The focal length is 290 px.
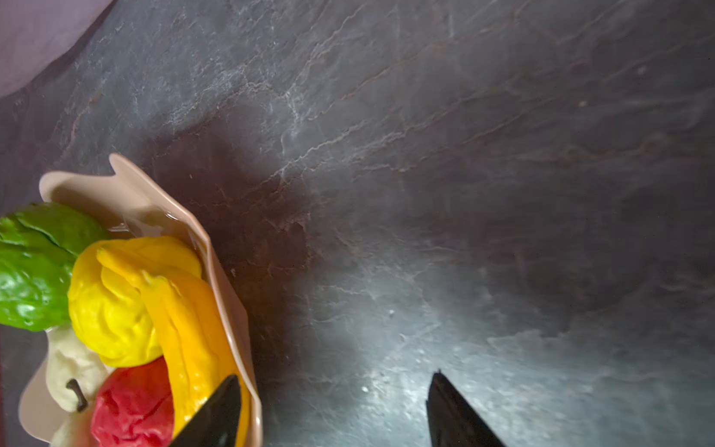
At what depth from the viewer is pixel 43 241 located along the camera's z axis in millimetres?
151

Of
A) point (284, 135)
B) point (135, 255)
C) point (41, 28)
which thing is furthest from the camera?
point (41, 28)

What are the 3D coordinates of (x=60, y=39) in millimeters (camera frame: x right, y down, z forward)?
(-272, -157, 242)

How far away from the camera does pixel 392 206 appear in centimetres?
15.3

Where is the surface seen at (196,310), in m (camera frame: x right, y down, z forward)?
(-0.074, 0.038, 0.127)

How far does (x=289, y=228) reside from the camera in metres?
0.18

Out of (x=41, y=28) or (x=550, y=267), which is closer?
(x=550, y=267)

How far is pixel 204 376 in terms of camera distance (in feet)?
0.39

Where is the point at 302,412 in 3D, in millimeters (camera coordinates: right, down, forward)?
(-35, 111, 178)

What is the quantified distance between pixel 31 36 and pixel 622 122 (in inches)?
15.83

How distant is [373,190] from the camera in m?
0.16

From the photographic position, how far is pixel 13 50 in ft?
0.71

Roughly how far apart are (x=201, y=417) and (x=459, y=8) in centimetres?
17.6

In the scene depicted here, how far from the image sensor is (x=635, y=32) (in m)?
0.12

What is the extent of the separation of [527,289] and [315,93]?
0.14 m

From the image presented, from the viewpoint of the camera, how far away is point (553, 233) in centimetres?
12.7

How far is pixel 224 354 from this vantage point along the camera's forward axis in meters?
0.13

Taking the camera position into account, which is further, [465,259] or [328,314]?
[328,314]

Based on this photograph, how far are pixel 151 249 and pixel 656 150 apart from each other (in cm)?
22.6

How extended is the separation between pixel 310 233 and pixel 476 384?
0.11 metres

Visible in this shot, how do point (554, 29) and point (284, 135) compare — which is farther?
point (284, 135)

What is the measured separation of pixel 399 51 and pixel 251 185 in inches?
4.56

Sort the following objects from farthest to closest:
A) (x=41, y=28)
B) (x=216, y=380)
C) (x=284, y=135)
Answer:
(x=41, y=28) → (x=284, y=135) → (x=216, y=380)
